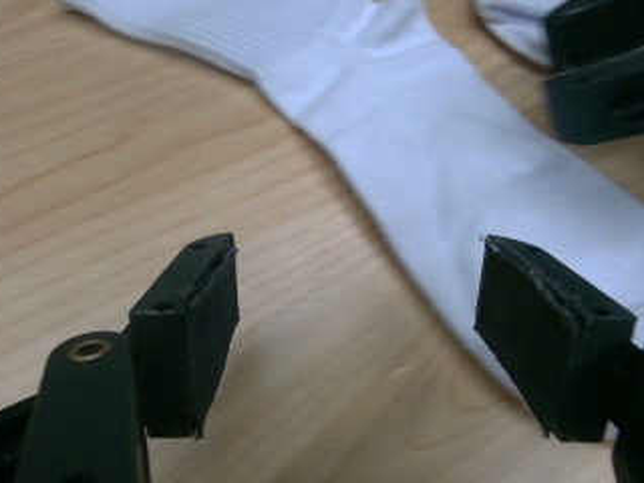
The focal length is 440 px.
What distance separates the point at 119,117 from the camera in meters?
0.153

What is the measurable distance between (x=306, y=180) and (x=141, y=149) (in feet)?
0.186

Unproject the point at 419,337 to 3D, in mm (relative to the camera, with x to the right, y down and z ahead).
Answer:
(27, 26, 119)

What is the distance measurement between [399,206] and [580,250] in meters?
0.058

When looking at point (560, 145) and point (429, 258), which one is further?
point (560, 145)

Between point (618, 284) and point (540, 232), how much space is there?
0.026m

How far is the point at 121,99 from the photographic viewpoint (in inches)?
6.20

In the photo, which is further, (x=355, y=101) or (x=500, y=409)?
(x=355, y=101)

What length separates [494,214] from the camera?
0.459ft

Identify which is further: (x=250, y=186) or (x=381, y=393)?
(x=250, y=186)

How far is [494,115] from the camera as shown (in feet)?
0.548

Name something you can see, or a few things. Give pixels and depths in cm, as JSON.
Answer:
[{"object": "sock", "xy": [453, 172], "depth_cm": 14.8}]

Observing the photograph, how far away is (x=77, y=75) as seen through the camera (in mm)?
162

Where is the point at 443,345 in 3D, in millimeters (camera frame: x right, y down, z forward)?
(33, 28, 119)

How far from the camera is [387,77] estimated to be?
170 mm

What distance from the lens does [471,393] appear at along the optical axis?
11.2cm

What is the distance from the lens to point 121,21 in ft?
0.565
